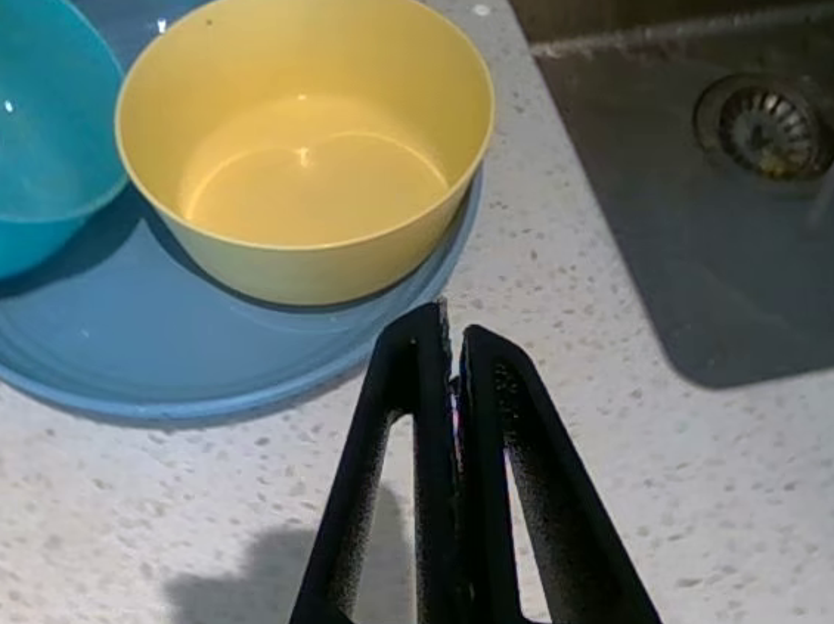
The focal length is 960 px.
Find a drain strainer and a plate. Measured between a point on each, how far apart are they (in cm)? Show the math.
Drain strainer: at (757, 121), depth ≈ 61.2 cm
Plate: at (115, 335), depth ≈ 31.2 cm
Gap across the image ≈ 37.0 cm
Depth gap = 61.2 - 31.2 = 30.0 cm
Distance = √(gap across the image² + depth gap²) = √(37.0² + 30.0²) = 47.6 cm
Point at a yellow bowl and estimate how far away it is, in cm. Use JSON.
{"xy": [306, 102], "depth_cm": 34.7}
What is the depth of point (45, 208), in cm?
31.9
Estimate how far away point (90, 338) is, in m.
0.31
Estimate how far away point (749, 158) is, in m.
0.59
